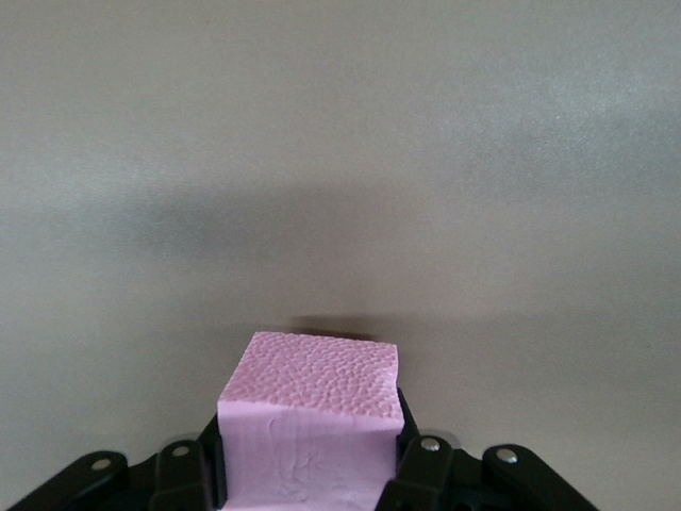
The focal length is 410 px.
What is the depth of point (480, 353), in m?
0.190
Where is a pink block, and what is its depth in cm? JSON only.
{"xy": [311, 419], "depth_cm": 12.8}
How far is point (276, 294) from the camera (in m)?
0.194
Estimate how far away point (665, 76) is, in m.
0.160
